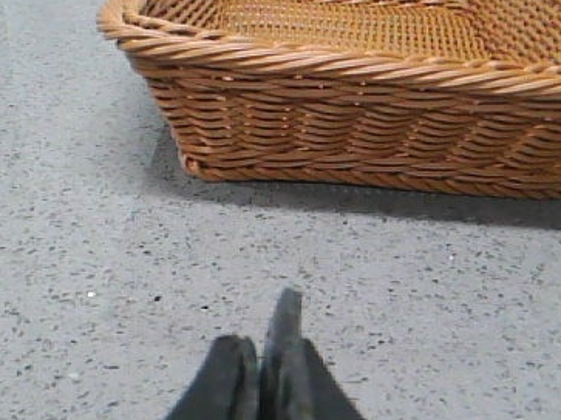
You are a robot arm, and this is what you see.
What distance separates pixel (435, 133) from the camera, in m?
around 0.288 m
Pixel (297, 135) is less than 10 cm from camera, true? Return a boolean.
false
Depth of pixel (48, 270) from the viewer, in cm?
around 25.1 cm
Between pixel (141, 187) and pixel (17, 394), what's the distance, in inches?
around 4.8 in
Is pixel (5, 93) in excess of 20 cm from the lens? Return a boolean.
true
